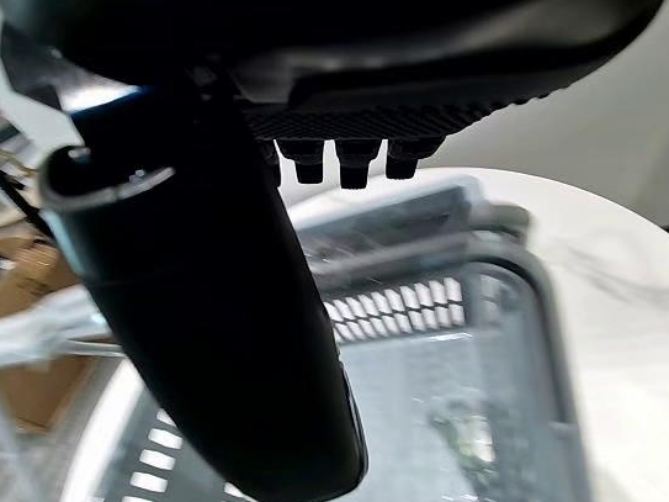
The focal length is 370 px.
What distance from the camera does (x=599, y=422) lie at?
12.59 inches

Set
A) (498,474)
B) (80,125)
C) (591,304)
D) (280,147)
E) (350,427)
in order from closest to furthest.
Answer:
(80,125) → (350,427) → (280,147) → (498,474) → (591,304)

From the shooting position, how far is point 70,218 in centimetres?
4.7

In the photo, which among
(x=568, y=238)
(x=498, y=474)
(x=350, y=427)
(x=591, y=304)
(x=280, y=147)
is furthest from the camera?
(x=568, y=238)

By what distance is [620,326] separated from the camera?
0.367 meters

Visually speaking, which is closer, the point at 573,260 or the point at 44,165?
the point at 44,165

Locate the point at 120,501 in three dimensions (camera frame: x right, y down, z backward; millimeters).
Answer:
(-140, 163, -239)

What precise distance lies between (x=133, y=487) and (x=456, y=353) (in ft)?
1.025

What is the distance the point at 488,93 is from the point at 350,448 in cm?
7.0

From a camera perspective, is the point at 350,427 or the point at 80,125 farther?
the point at 350,427

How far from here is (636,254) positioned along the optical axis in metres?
0.411

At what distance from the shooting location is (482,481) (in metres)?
0.320

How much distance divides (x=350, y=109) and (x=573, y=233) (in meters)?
0.494

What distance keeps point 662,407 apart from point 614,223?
224 millimetres

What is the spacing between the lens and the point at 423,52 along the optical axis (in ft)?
0.160

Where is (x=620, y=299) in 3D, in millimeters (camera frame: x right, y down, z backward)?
(292, 49, -385)

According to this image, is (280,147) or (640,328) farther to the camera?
(640,328)

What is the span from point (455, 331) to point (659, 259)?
8.82 inches

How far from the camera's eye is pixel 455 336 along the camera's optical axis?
1.363ft

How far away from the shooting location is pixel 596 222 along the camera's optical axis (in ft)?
1.512

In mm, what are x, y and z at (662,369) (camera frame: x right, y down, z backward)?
(286, 104, -328)

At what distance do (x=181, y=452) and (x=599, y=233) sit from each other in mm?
494

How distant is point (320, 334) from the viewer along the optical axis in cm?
6.8
